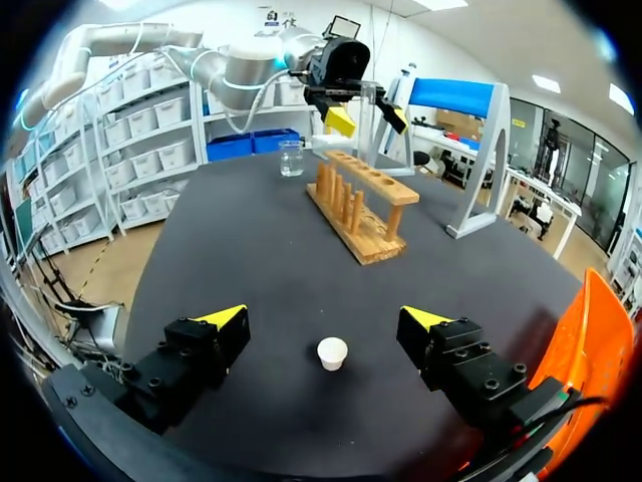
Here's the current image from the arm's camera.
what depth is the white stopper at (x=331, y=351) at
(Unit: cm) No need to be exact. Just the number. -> 13
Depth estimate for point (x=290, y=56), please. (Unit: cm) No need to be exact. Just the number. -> 29
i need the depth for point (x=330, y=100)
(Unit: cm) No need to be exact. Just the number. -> 23
